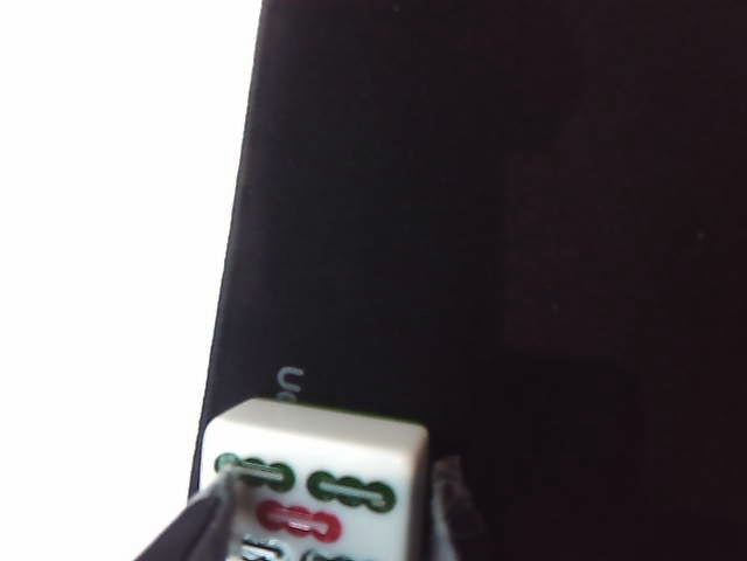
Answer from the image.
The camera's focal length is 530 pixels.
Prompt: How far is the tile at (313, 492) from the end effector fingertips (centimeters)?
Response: 0.6 centimeters

